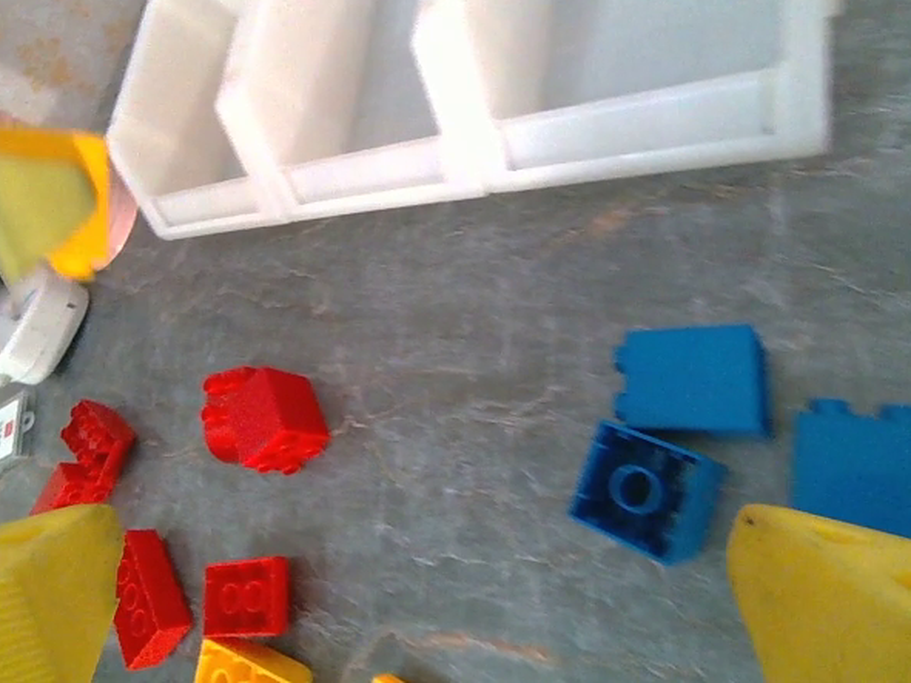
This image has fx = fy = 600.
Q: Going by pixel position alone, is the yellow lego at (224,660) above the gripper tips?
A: no
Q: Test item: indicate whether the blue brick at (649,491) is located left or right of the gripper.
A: right
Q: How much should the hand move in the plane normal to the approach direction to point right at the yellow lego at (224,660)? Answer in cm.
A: 9.1 left, 19.0 down
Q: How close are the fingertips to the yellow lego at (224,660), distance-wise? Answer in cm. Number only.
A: 23.6
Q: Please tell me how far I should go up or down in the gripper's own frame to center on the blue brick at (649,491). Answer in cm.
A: 5.5 down
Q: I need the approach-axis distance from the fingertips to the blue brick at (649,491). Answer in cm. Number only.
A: 6.8
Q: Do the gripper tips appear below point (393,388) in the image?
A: yes
